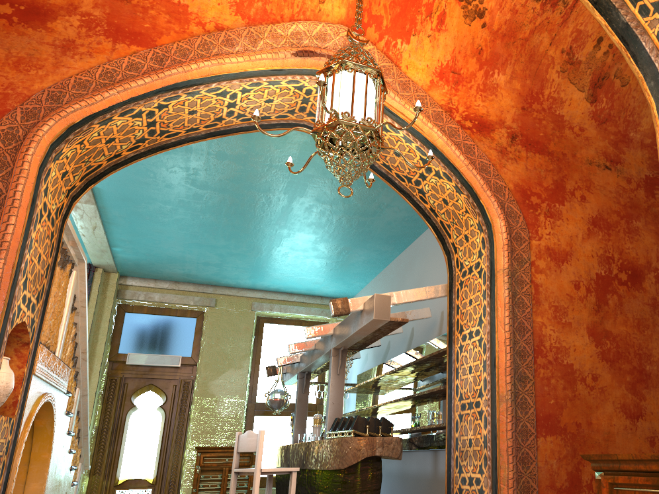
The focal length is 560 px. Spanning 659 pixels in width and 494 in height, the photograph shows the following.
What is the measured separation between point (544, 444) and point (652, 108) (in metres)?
2.93

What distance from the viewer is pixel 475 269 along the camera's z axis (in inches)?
217

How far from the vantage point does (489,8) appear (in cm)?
530

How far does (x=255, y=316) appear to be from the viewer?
12335mm

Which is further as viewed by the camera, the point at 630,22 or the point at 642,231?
the point at 642,231

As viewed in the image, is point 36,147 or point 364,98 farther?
point 36,147

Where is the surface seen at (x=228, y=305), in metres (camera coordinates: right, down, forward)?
(-1.98, 1.21, 12.29)

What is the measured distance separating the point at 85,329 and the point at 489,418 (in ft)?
15.9

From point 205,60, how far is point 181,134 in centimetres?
101

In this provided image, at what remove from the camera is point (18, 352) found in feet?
15.9

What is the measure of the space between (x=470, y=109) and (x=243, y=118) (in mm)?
2199

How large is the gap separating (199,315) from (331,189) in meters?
5.59

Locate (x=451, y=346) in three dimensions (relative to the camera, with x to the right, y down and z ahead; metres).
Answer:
(1.28, 1.05, 5.78)

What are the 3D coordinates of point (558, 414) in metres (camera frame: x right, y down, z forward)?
(2.05, 1.51, 4.69)

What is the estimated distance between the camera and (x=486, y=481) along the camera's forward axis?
462cm

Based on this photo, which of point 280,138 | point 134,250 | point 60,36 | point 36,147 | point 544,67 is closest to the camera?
point 36,147

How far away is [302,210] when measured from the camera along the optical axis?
845 cm

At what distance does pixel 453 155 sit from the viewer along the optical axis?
5.28 meters

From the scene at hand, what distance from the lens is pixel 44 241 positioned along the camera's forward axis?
193 inches

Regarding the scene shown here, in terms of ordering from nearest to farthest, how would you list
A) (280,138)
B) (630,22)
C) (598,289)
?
(630,22)
(598,289)
(280,138)

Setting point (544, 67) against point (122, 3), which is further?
point (544, 67)

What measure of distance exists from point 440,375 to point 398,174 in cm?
279

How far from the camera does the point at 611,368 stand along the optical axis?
196 inches
